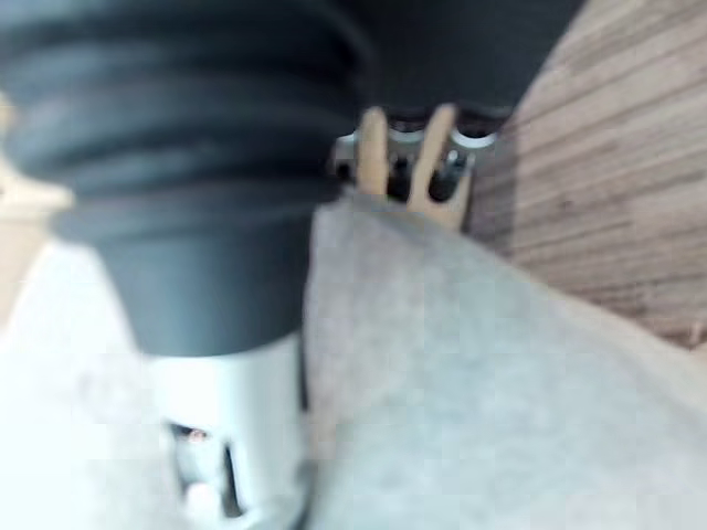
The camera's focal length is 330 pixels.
How long would a straight line from the surface at (307, 483) to the surface at (526, 120) be? Tell me briefly.
Just about 73.1 cm.

From the camera, how far is the surface at (526, 120)? Tell me briefly.
Approximately 62.2 cm.

Which is nearer to the camera, would you say: the surface at (307, 483) or the surface at (611, 228)? Tell me briefly.
The surface at (307, 483) is closer to the camera.

